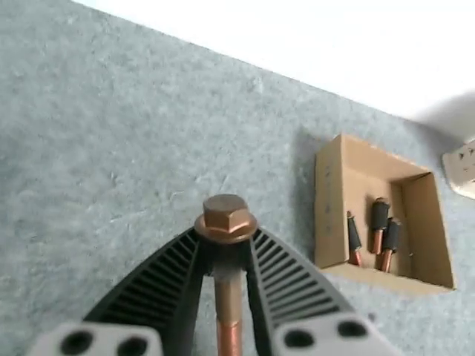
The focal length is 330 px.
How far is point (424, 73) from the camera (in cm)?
46.2
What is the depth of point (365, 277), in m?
0.35
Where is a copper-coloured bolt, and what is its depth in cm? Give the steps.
Position in the image: (226, 219)
Endpoints: (203, 209), (254, 231)
Size in pixels = √((254 − 203)² + (231 − 209)²) = 56 px
True size ≈ 1.9 cm
Distance = focal length × true size / size in pixels = 330 × 1.9 / 56 = 11.2 cm
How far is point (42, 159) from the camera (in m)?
0.29
